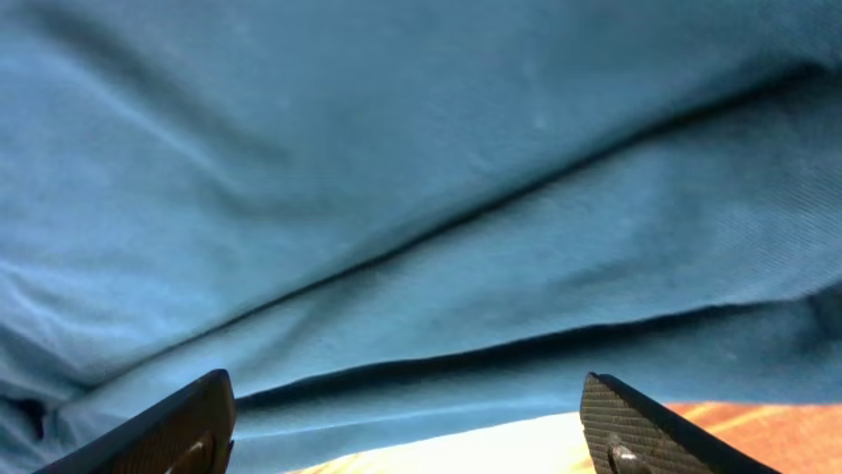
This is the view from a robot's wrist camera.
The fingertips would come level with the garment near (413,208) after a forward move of 0.10 m.
